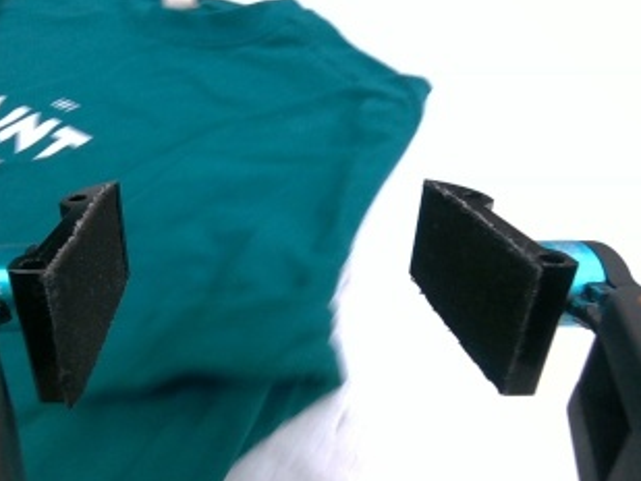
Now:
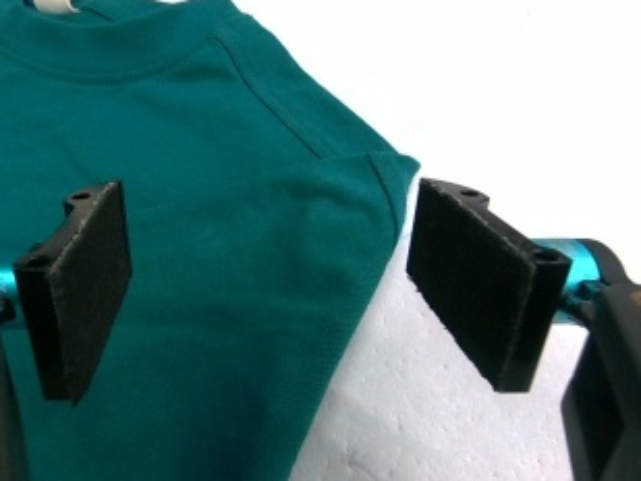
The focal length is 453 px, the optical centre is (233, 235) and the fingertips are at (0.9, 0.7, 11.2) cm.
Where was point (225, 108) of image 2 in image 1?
[301, 60]
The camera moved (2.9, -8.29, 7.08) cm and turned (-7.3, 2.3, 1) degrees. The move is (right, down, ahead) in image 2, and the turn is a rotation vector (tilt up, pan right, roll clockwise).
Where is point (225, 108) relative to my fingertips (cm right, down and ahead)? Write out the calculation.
Same point in image 1: (301, 60)
Lens distortion: small
Corrected for the turn = (301, 60) rotated by (7.3, -2.3, -1) degrees = (282, -10)
Shift in y = -10 - 108 = -118 px
Pixels from centre = -10 - 235 = -245 px
Depth = (focal length · move down - pixels from centre · move ahead) / shift = (453 · (-8.29) - (-245) · 7.08) / (-118) = (-3755.37 - (-1734.6)) / (-118) = -2020.77 / (-118) = 17.1 cm
Right of the camera = (x - centre x) · depth / focal length = (225 - 233) · 17.1 / 453 = -0.3 cm
Down from the camera = (y - centre y) · depth / focal length = (108 - 235) · 17.1 / 453 = -4.8 cm
From the fingertips = (right, down, depth) - fingertips = (-0.3, -4.8, 17.1) - (0.9, 0.7, 11.2) = (-1.2, -5.5, 5.9) cm
Would closing now pinch that exact spot? no
